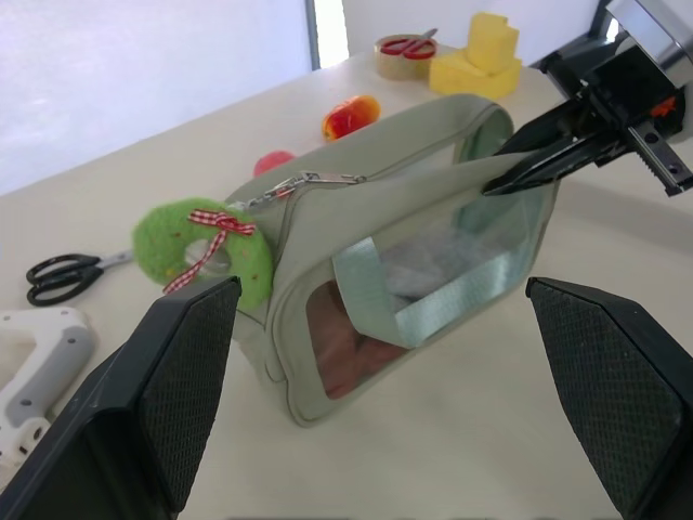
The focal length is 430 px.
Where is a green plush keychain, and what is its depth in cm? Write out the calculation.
Location: (162, 237)
Edges: (134, 233), (272, 265)
Size in pixels = √((272 - 134)² + (265 - 233)²) = 142 px
Physical size ≈ 6.7 cm
Depth = focal length × physical size / size in pixels = 430 × 6.7 / 142 = 20.3 cm
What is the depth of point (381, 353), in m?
0.29
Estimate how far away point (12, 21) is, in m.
0.60
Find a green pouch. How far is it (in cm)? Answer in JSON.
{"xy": [388, 235], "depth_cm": 22.2}
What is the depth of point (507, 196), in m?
0.28
